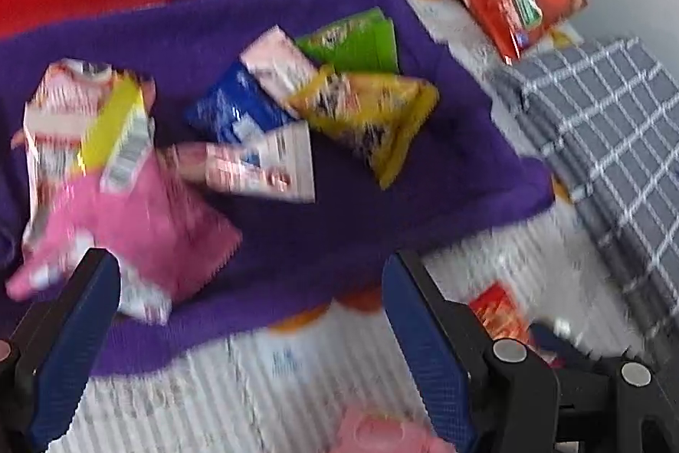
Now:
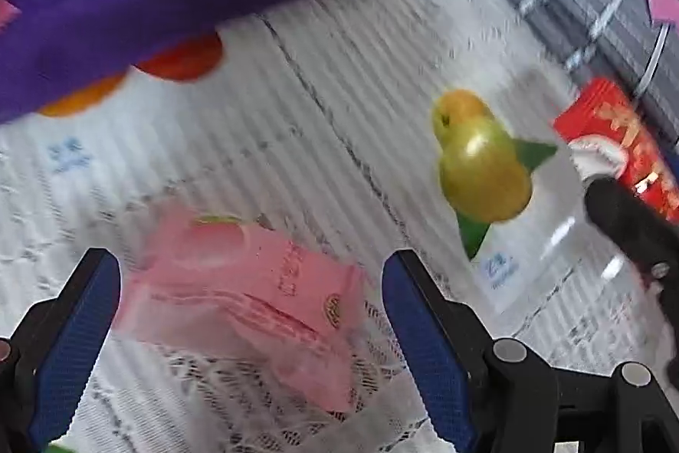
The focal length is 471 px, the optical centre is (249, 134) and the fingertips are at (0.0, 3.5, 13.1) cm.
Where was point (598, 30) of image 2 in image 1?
[653, 265]
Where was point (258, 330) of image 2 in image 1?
out of view
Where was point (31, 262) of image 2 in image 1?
[254, 431]
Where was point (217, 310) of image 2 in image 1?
out of view
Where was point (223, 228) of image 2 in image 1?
[385, 422]
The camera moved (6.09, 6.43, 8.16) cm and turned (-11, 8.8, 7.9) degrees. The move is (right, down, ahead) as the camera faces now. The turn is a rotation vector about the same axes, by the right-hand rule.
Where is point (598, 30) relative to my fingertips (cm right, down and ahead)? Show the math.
In image 1: (653, 265)
Lens distortion: too large to triangulate
Depth ≈ 20.6 cm
Right of the camera ≈ 19.6 cm
Down from the camera ≈ -5.9 cm
From the fingertips = (right, down, depth) − fingertips = (19.6, -5.9, 20.6) − (0.0, 3.5, 13.1) = (19.6, -9.4, 7.5) cm
Would the fingertips close on that exact spot? no
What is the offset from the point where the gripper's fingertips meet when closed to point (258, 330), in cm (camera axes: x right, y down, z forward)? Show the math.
In image 1: out of view, so can't triangulate
Depth ≈ 12.2 cm
Right of the camera ≈ 0.3 cm
Down from the camera ≈ 5.4 cm
From the fingertips = (right, down, depth) − fingertips = (0.3, 5.4, 12.2) − (0.0, 3.5, 13.1) = (0.3, 1.9, -0.9) cm
Would the fingertips close on that exact spot? maybe
